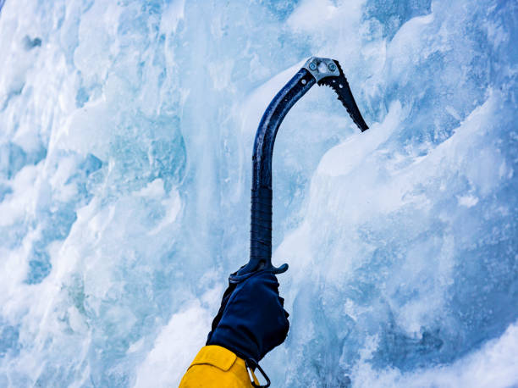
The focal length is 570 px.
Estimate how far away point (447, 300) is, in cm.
82.7
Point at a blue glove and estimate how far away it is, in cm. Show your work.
Position in the image: (250, 317)
Edge pixels: (237, 354), (269, 270)
Size in the image = sqrt((269 - 237)^2 + (354 - 270)^2) = 90 px
Physical size ≈ 12.4 cm
Distance from the camera = focal length * physical size / size in the image = 570 * 12.4 / 90 = 78.5 cm
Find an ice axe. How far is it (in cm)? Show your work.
Position in the image: (265, 153)
Edge pixels: (234, 280), (322, 58)
Size in the image = sqrt((322 - 234)^2 + (280 - 58)^2) = 239 px
Physical size ≈ 38.8 cm
Distance from the camera = focal length * physical size / size in the image = 570 * 38.8 / 239 = 92.5 cm
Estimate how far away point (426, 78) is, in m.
0.986
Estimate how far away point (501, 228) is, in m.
0.802
